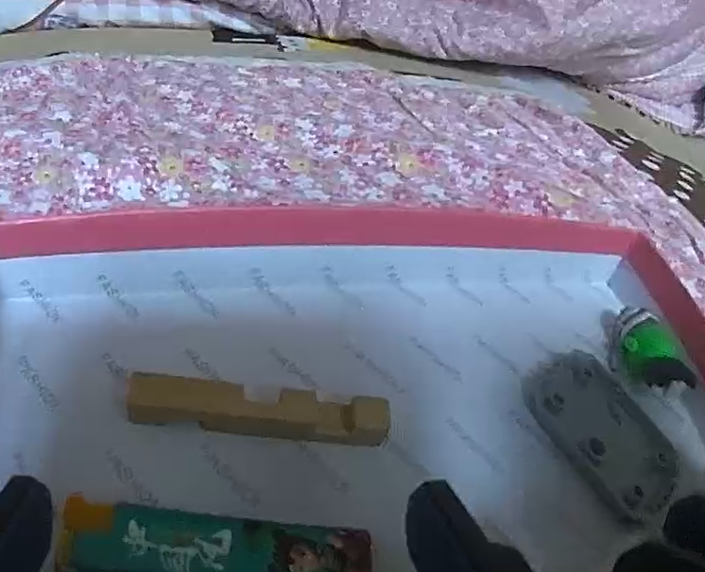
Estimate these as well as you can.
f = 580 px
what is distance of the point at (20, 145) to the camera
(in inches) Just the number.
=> 10.4
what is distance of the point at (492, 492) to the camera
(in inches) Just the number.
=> 6.8
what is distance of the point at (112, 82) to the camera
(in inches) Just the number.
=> 14.3
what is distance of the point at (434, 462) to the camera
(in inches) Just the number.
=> 6.9
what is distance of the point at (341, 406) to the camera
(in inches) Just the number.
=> 6.8
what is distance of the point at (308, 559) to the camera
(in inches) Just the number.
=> 5.2
